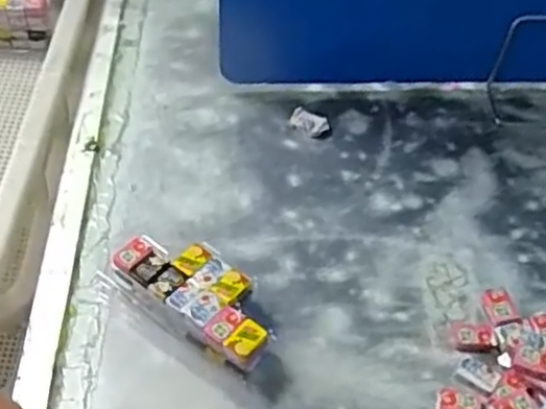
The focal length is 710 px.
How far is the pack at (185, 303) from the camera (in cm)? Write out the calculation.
Endpoints: (125, 242), (268, 345)
True size ≈ 12.0 cm
Apparent size = √((268 − 125)² + (345 − 242)²) = 176 px
Depth = focal length × true size / apparent size = 710 × 12.0 / 176 = 48.4 cm
